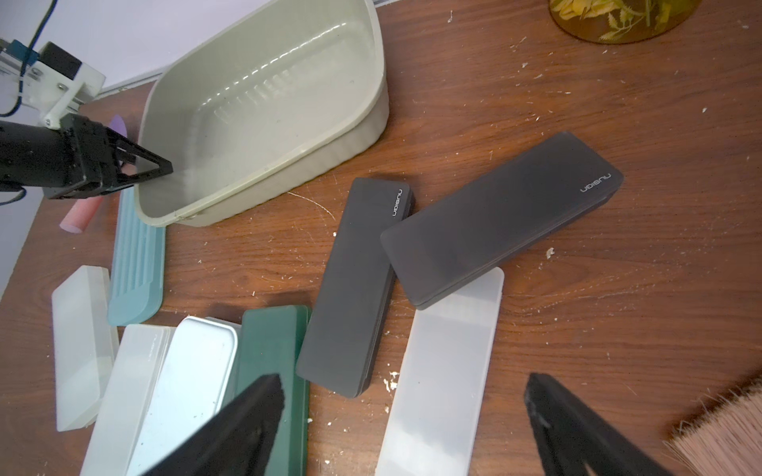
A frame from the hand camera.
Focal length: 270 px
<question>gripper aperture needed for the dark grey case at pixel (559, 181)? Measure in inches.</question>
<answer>2.7 in.</answer>
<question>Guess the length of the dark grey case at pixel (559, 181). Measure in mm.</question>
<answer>189 mm.</answer>
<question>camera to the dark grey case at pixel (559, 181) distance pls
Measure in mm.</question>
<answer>217 mm.</answer>
